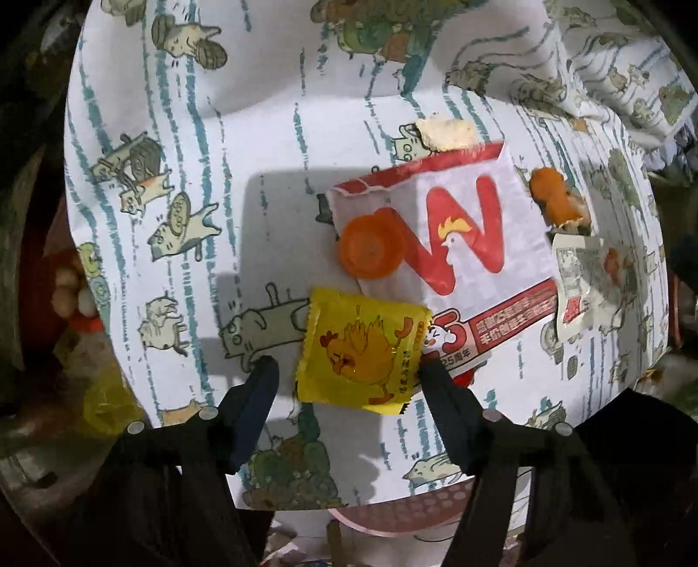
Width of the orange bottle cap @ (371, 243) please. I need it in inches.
1.3 in.
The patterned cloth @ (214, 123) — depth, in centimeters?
12.7 cm.
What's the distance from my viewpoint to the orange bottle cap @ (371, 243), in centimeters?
13.0 cm.
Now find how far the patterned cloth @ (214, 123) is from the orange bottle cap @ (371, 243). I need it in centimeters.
12.3 cm.
